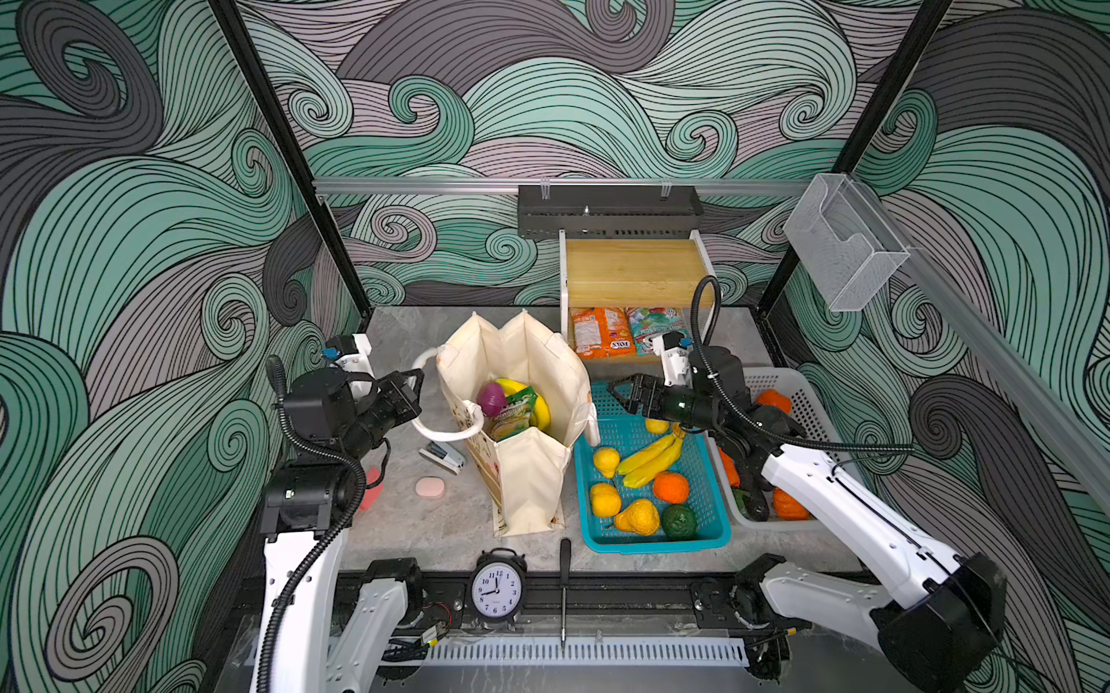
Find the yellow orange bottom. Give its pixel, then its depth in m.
(606, 502), 0.820 m
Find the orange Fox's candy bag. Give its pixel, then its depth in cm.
(599, 332), 93.0 cm
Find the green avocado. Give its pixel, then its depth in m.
(678, 520), 0.797 m
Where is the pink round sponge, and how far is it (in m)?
(427, 487), 0.878 m
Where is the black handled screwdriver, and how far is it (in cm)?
(565, 547), 80.9 cm
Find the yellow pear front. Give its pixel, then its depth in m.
(640, 516), 0.793 m
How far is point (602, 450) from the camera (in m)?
0.896
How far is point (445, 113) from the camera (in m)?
0.865
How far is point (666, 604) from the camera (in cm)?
76.2
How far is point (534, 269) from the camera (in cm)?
117.8
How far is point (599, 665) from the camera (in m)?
0.700
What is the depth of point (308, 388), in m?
0.453
